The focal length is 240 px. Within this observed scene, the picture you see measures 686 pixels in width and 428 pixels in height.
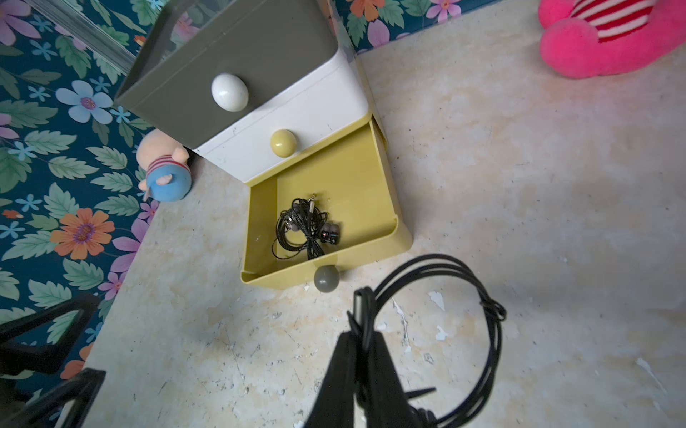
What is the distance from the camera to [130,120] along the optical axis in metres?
0.62

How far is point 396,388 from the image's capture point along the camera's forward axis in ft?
0.21

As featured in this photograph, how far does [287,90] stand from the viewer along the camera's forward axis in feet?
0.76

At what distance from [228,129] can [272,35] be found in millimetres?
106

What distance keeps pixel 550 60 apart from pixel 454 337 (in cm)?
27.9

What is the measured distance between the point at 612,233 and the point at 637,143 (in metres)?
0.09

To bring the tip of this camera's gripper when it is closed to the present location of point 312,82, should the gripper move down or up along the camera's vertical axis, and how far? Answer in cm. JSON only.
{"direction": "up", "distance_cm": 16.4}

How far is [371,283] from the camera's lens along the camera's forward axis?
0.27 m

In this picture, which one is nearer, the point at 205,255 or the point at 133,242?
the point at 205,255

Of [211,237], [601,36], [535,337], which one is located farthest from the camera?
[211,237]

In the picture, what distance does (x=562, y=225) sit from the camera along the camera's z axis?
8.55 inches

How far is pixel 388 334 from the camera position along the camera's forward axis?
245mm

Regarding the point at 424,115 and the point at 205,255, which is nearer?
the point at 424,115

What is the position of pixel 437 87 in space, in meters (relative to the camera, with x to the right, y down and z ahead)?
(0.118, -0.161, 0.343)

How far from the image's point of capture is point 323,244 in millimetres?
320

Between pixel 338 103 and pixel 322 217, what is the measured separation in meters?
0.14

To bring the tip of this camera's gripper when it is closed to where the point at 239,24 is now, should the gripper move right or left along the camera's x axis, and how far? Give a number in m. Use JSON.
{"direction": "left", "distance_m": 0.086}

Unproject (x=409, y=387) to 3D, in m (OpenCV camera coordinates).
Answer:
(0.051, 0.153, 0.220)

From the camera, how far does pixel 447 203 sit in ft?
0.89

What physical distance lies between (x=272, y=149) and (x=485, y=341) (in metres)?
0.27

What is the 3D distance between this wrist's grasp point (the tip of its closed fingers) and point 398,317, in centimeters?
16.8

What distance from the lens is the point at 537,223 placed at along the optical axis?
22.6 cm

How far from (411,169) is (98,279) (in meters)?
0.75

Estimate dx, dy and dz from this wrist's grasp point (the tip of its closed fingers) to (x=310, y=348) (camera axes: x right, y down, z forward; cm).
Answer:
(-5.0, 10.0, 18.1)

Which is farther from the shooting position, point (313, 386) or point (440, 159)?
point (440, 159)

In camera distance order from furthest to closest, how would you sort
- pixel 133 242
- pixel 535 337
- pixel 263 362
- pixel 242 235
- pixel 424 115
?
1. pixel 133 242
2. pixel 242 235
3. pixel 424 115
4. pixel 263 362
5. pixel 535 337

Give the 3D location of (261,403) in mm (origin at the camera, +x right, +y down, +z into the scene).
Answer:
(-107, 210, 276)
